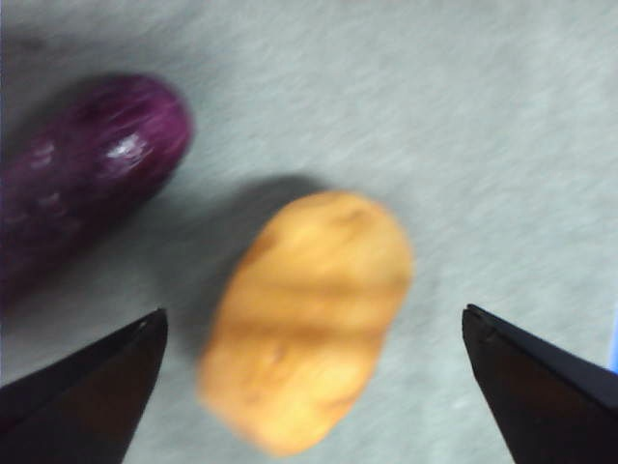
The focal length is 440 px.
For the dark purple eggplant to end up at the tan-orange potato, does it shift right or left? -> Right
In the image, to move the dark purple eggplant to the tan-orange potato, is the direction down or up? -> Down
